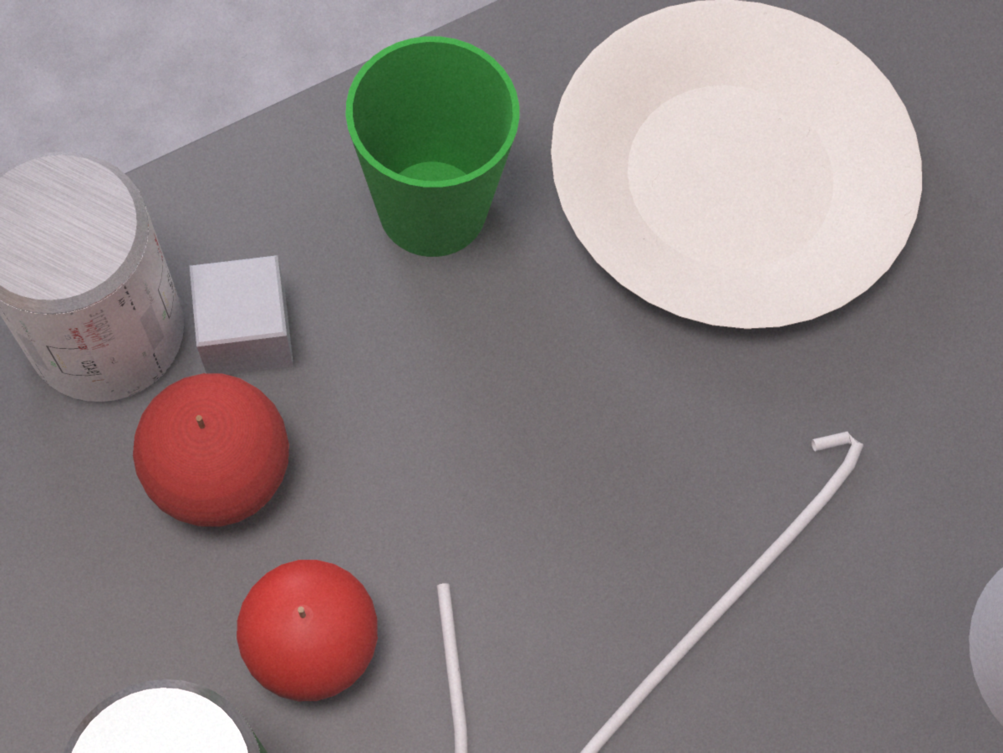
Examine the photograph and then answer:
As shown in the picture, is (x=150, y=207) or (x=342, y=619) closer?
(x=342, y=619)

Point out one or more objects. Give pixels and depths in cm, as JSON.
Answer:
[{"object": "cube", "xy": [241, 315], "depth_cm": 70.8}, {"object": "cup", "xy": [432, 136], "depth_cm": 76.4}]

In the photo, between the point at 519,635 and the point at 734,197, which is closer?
the point at 519,635

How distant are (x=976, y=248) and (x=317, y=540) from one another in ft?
1.161

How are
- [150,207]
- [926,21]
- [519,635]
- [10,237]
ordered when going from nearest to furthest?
1. [10,237]
2. [519,635]
3. [150,207]
4. [926,21]

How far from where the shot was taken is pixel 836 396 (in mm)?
750

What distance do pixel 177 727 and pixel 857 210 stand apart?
16.26 inches

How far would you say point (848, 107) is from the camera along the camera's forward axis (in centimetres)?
79.4

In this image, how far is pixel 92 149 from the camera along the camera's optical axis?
160.0cm

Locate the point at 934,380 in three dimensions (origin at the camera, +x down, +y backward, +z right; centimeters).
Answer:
(0.2, -75.5, 20.7)

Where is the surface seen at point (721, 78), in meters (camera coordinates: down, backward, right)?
(-0.152, -0.805, 0.112)

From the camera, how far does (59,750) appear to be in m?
0.675

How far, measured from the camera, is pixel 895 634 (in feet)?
2.324

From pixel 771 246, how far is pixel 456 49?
18.5 cm

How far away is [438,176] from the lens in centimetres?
77.9

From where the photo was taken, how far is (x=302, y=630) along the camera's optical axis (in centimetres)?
64.3

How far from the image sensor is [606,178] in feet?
2.548

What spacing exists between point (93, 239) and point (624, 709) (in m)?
0.301
